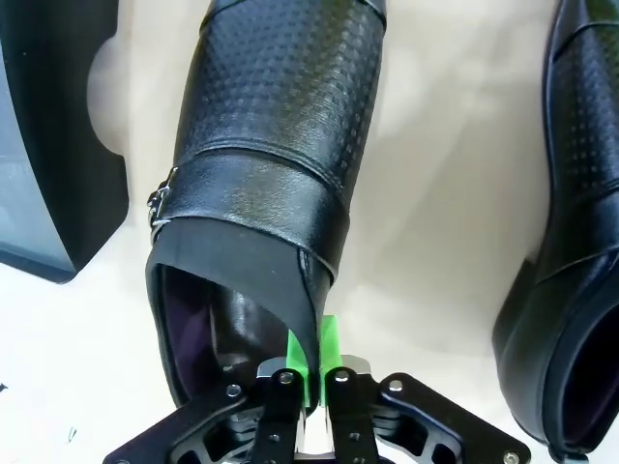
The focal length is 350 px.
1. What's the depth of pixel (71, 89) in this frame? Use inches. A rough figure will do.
6 inches
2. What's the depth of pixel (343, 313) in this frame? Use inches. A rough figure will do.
9 inches
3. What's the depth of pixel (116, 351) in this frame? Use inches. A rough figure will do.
11 inches
